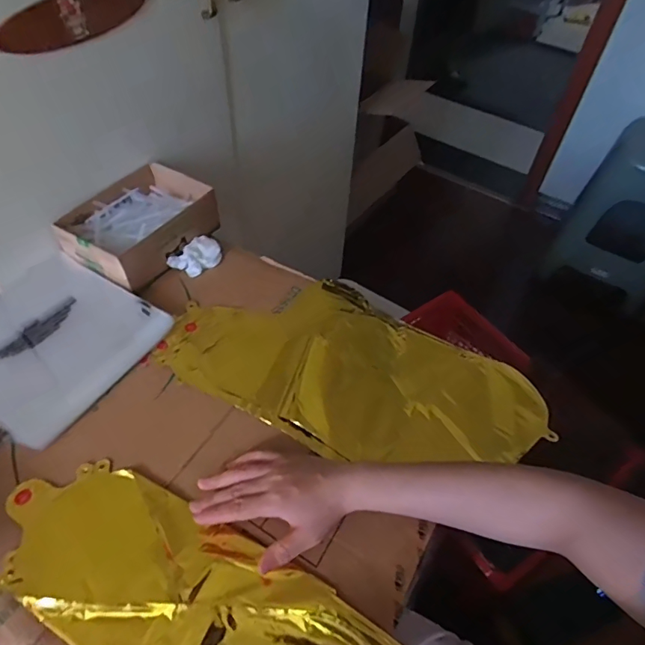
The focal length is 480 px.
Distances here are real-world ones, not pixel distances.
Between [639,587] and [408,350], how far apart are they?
0.334m

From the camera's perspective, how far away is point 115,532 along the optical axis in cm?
44.1

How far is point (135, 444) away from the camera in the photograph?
50.4cm

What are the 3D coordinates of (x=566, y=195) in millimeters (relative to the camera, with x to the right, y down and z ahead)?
(1085, -563, 2120)

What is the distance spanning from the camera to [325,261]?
155.8cm

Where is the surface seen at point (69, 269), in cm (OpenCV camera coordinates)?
(-34.9, -7.3, 65.9)

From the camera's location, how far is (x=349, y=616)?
0.419 metres

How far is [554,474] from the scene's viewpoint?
42.8 centimetres

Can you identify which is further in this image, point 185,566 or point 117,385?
point 117,385

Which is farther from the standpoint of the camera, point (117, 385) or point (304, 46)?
point (304, 46)

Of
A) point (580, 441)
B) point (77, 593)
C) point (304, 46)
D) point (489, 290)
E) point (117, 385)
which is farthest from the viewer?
point (489, 290)

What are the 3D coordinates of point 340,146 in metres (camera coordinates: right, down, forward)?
(0.048, -0.479, 1.299)

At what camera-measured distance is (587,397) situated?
1026 mm

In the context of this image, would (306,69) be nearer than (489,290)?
Yes

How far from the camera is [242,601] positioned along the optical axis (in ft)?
1.366

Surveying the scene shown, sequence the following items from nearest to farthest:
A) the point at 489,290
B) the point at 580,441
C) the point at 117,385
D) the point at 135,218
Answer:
the point at 117,385 < the point at 135,218 < the point at 580,441 < the point at 489,290

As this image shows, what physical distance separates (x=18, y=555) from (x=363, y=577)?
313 mm

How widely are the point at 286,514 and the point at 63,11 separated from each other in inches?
22.84

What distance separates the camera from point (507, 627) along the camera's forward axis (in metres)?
0.728

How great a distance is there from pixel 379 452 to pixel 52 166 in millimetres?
557

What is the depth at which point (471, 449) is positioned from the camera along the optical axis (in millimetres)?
529

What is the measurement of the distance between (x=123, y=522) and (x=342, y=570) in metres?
0.208

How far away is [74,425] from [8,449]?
0.062 metres
